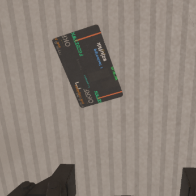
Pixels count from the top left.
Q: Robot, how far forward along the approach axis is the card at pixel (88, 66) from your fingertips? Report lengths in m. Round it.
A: Roughly 0.13 metres.
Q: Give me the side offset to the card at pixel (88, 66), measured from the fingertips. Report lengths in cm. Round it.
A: Close to 5 centimetres left.
